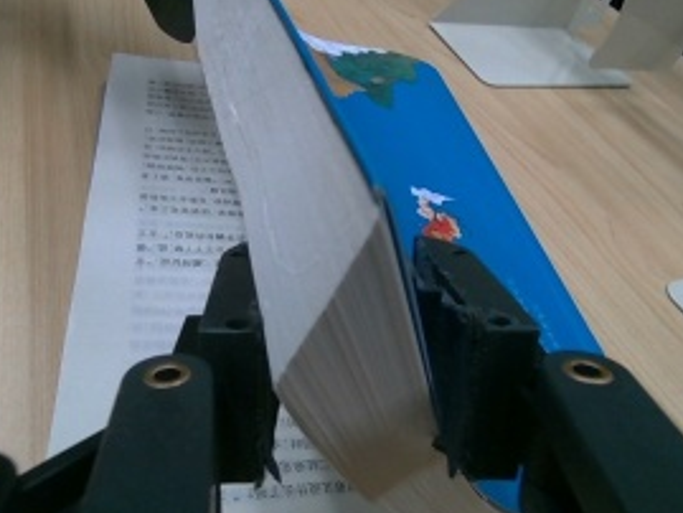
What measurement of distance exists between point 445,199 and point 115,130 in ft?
0.51

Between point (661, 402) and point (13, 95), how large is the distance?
0.31 meters

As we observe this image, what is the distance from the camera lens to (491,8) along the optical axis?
42.3cm

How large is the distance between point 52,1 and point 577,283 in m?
0.33

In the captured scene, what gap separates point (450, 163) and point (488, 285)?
19.4 centimetres

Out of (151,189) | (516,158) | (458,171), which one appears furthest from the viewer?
(516,158)

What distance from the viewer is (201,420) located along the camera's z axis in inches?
2.37

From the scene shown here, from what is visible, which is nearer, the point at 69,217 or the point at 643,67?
the point at 69,217

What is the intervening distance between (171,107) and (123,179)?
2.39 inches

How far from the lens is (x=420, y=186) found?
0.828ft

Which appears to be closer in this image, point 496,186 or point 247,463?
point 247,463

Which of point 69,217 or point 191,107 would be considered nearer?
point 69,217

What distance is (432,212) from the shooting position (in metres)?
0.24

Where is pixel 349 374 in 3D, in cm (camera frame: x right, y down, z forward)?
(0.1, 1.7, 8.2)

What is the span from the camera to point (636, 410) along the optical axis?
0.07 meters

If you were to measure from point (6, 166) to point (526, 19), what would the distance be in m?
0.39

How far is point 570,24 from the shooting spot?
46.2 centimetres

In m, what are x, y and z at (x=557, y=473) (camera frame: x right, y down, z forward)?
(0.026, 0.027, 0.071)

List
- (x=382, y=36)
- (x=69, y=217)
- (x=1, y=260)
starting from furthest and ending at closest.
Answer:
(x=382, y=36)
(x=69, y=217)
(x=1, y=260)

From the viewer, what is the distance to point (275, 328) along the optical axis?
0.273ft

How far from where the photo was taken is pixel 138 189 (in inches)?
8.88

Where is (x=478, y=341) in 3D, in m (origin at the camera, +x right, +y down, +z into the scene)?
(0.018, 0.011, 0.076)

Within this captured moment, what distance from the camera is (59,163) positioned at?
0.738 ft
